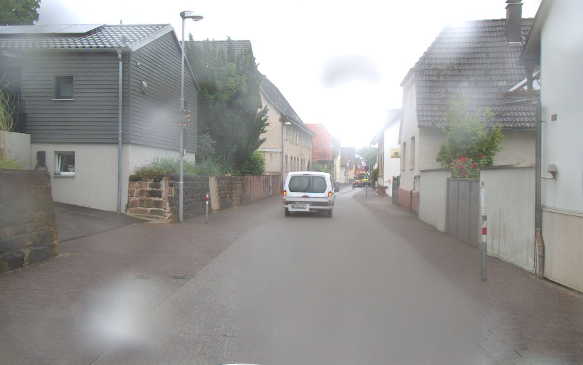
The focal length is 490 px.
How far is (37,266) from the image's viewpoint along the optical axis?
7.65m

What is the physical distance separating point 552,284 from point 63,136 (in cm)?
1444

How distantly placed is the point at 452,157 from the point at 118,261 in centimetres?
1247

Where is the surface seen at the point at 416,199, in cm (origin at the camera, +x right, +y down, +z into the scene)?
(483, 78, 1967)

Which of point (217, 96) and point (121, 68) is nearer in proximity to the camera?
point (121, 68)

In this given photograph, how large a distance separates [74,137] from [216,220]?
518 centimetres

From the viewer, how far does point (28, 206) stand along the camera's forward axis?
7913 millimetres

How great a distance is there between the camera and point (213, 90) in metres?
24.1

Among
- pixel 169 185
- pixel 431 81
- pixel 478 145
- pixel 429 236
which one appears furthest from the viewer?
pixel 431 81

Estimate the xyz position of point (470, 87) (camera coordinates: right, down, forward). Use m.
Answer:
(7.21, -3.64, 20.31)

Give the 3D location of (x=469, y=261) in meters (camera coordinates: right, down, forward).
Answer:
(3.32, 1.50, 9.39)

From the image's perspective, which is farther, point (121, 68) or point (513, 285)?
point (121, 68)

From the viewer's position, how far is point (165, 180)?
1530cm

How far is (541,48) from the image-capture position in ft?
25.6

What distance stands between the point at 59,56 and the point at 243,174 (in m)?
15.9

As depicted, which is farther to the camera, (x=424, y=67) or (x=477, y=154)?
(x=424, y=67)

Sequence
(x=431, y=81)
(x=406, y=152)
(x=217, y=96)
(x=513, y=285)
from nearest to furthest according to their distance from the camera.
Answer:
(x=513, y=285)
(x=431, y=81)
(x=217, y=96)
(x=406, y=152)

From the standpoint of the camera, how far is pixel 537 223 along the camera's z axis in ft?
25.5

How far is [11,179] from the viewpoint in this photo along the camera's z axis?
7490mm

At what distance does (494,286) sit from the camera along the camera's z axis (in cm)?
705

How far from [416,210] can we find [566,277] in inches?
508

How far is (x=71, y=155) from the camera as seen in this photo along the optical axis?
1597 cm

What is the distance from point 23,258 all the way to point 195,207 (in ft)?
33.0
